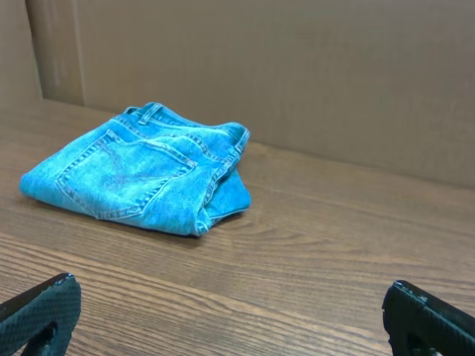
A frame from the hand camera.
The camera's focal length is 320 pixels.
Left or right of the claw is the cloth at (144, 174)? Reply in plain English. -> The cloth at (144, 174) lies to the gripper's left.
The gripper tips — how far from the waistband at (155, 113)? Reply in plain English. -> The gap from the gripper tips to the waistband at (155, 113) is around 17.5 in.
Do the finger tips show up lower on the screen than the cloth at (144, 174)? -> Yes.
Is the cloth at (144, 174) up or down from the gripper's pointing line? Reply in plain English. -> In the gripper frame, the vertical direction toward the cloth at (144, 174) is down.
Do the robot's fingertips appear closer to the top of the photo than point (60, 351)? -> Yes.
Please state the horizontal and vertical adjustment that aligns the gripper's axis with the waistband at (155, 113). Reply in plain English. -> Aligning the claw with the waistband at (155, 113) in the end effector's frame takes 4.9 in left and 2.2 in down.
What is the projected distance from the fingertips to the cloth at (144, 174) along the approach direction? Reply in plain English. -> Measured along the approach axis, the fingertips are short of the cloth at (144, 174) by 11.1 in.
